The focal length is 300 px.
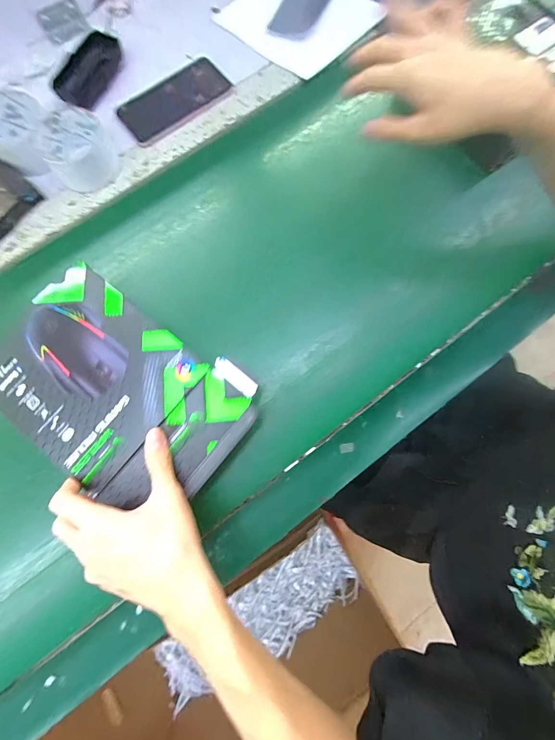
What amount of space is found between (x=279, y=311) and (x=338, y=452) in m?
0.187

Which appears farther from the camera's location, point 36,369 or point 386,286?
point 386,286

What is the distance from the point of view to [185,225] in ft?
1.233

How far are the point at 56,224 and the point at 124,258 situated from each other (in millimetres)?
100

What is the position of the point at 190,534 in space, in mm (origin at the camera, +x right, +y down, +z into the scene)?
(-72, 135, 245)

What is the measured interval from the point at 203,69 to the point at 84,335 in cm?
40.3

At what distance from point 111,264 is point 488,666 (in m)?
0.525

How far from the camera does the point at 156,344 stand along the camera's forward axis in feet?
0.962

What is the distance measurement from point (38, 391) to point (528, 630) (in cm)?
44.3

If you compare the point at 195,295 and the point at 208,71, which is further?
the point at 208,71

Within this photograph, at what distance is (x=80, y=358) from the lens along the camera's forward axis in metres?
0.290

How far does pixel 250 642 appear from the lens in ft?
0.774

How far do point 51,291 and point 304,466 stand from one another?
0.322 meters

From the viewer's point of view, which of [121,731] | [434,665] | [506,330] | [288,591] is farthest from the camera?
[288,591]

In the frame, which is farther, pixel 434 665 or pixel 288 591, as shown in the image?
pixel 288 591

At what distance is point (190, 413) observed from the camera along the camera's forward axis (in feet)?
0.946

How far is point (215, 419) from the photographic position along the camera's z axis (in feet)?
0.955

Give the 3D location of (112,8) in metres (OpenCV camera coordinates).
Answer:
(-0.237, -0.519, 0.428)

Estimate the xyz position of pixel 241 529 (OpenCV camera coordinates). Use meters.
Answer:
(-0.038, 0.171, 0.319)

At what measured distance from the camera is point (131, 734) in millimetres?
640

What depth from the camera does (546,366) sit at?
1.073 metres

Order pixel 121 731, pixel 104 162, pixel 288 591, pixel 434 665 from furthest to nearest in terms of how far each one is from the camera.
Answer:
1. pixel 288 591
2. pixel 121 731
3. pixel 104 162
4. pixel 434 665

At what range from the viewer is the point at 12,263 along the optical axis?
14.97 inches
